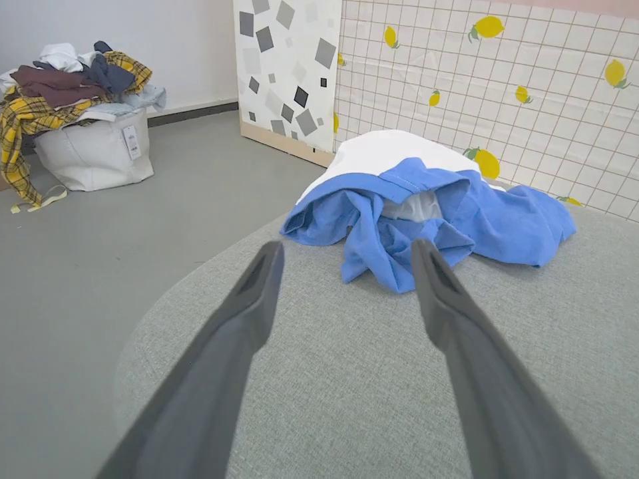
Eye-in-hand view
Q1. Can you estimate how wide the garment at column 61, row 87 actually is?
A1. 10.6 cm or so.

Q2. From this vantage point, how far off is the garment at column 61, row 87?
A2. Maybe 95.4 cm.

